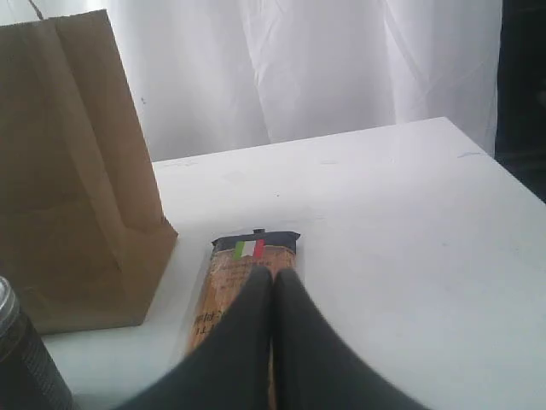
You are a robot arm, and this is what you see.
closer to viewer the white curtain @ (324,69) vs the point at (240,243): point at (240,243)
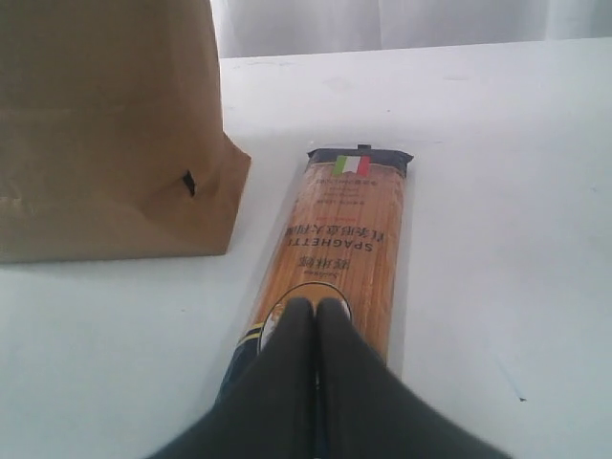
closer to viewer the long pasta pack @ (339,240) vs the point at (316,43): long pasta pack @ (339,240)
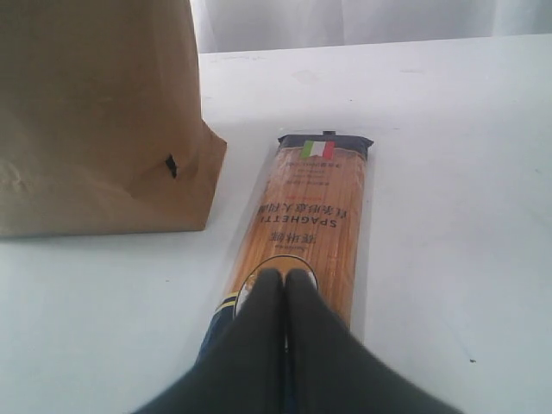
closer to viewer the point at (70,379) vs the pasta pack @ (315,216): point at (70,379)
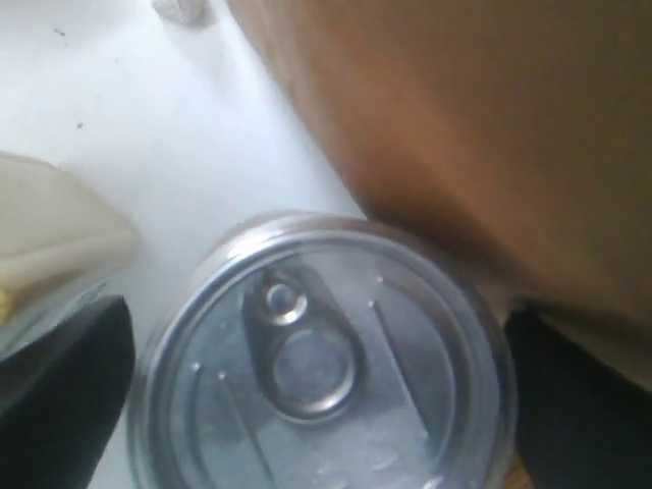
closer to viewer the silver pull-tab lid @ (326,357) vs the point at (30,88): silver pull-tab lid @ (326,357)
